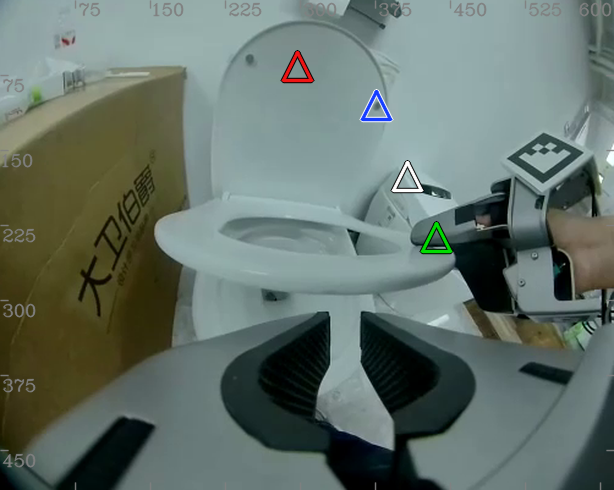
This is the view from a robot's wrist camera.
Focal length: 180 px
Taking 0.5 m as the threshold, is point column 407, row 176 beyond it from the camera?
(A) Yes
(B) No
A
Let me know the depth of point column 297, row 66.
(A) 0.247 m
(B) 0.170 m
A
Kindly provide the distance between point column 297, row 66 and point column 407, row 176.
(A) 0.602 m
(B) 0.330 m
A
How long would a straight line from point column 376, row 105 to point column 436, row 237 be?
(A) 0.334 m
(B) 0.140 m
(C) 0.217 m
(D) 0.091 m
A
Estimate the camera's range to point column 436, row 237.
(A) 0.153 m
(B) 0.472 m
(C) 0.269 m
A
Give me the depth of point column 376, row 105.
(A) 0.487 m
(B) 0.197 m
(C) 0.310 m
C
